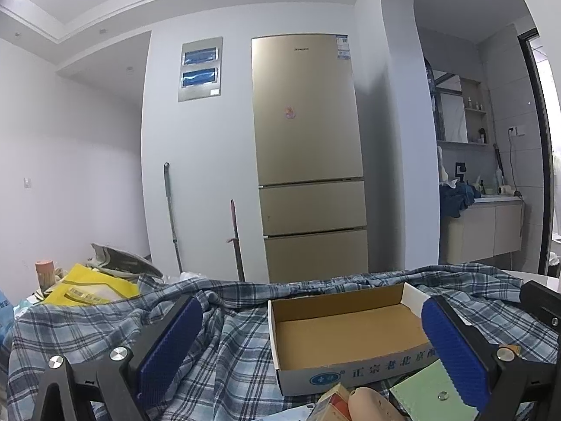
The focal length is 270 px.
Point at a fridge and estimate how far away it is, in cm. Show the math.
Position in the image: (304, 95)
Endpoints: (257, 160), (361, 152)
Size in pixels = sqrt((361 - 257)**2 + (160 - 152)**2) = 104 px
True size ~ 51.6 cm
Distance = focal length * true size / size in pixels = 270 * 51.6 / 104 = 134.0 cm
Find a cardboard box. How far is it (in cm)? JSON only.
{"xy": [359, 337], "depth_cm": 35.1}
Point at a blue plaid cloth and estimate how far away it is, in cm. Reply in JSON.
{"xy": [224, 384], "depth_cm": 23.9}
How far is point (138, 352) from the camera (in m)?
0.066
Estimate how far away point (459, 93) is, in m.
1.772
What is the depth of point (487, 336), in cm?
29.4
